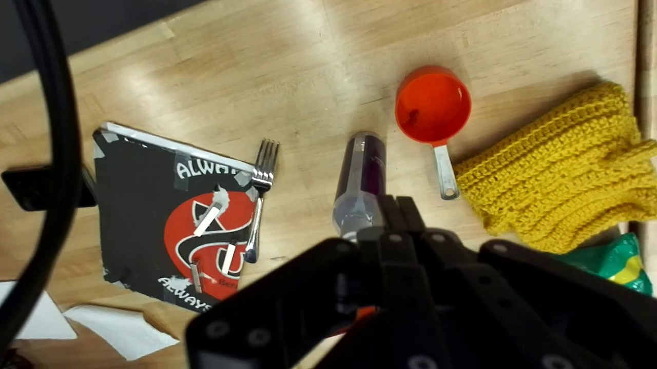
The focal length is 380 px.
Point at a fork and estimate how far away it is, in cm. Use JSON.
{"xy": [263, 189], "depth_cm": 48.1}
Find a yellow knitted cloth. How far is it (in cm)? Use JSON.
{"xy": [564, 168], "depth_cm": 37.4}
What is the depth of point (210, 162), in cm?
48.1
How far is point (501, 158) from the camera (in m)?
0.384
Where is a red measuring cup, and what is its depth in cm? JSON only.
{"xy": [434, 105], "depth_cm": 40.3}
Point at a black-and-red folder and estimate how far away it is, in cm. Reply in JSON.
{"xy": [138, 205], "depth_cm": 53.3}
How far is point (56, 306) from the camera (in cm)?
69.4
